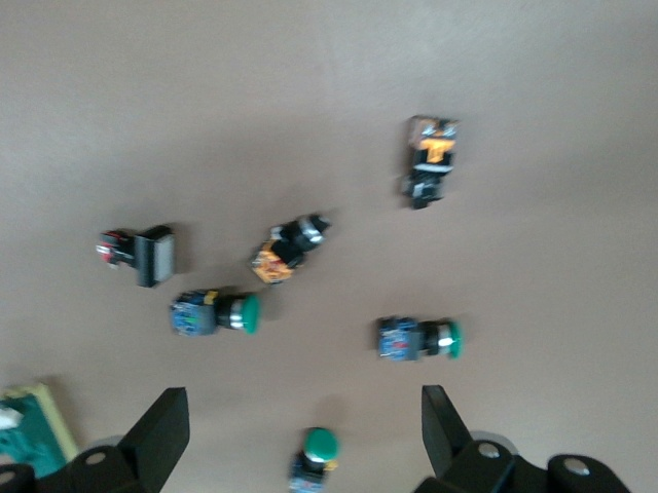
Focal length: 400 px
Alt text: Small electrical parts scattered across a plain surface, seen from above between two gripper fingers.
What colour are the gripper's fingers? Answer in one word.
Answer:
Black
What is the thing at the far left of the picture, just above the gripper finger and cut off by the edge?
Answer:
A teal object with a pale yellow edge
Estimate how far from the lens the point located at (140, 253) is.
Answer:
344 millimeters.
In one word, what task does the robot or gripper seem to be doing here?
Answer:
Picking
